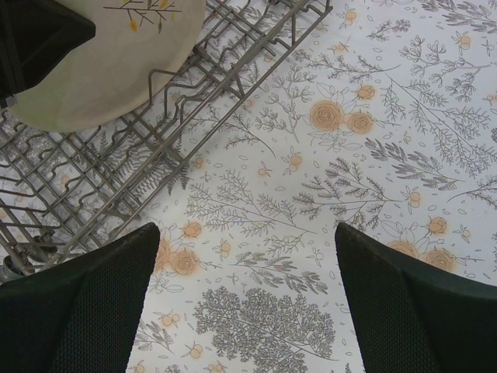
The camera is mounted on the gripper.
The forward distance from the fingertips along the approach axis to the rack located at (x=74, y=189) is 16.5 centimeters.
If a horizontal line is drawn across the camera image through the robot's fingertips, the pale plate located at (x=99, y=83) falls above it.
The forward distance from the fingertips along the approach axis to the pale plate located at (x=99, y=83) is 19.5 centimeters.
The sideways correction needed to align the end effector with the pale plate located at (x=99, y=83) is 15.0 centimeters left.
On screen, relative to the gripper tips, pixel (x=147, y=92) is higher.
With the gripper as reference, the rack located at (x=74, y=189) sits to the left.
